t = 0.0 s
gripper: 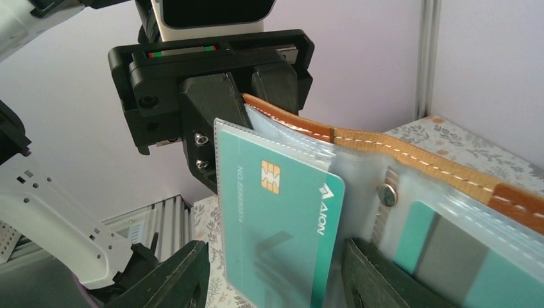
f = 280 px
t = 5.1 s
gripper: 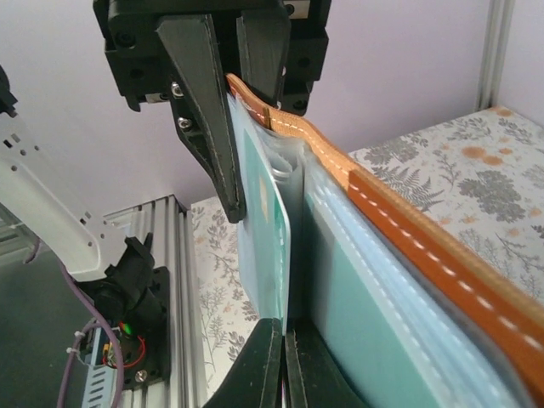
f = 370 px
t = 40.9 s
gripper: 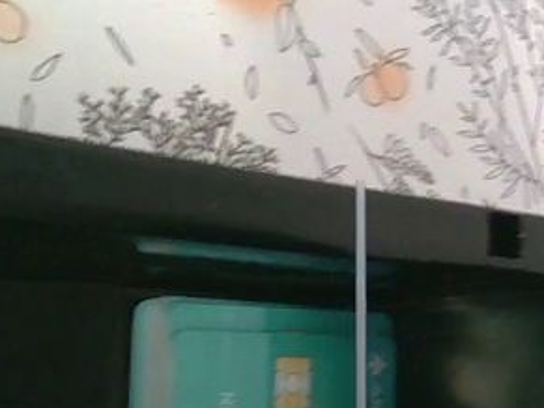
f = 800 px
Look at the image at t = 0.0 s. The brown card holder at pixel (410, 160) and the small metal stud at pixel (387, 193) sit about 0.011 metres from each other.
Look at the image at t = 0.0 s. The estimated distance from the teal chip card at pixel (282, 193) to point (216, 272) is 0.494 metres.
